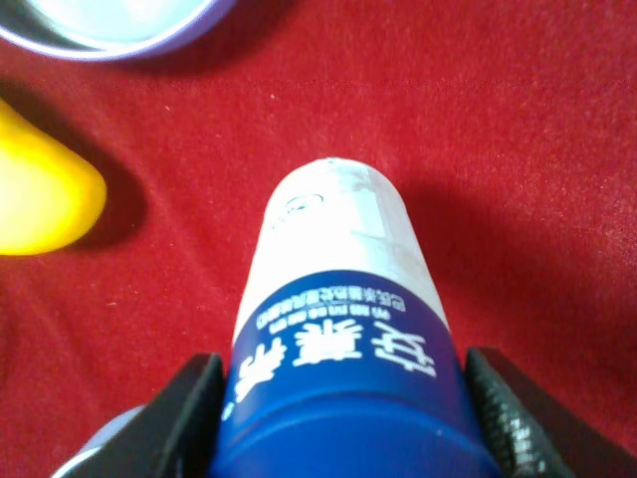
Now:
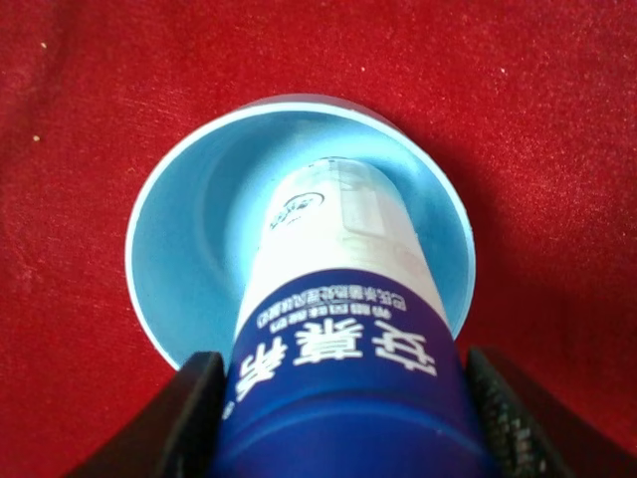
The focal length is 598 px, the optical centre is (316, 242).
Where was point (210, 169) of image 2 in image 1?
hidden
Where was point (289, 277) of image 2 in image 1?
moved
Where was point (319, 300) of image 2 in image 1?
moved
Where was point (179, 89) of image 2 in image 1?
[86, 391]
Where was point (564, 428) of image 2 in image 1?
on the gripper
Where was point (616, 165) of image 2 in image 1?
hidden
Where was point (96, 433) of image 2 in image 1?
out of view
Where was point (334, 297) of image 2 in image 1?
moved
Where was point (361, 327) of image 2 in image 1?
moved
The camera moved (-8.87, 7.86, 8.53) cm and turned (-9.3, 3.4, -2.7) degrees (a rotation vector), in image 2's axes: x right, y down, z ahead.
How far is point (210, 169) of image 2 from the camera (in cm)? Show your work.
Same point in image 1: hidden, so can't triangulate
Depth by eye ~ 23.0 cm
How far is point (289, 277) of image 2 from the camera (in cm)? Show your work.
Same point in image 1: it moved, so can't triangulate
Depth by eye ~ 11.3 cm
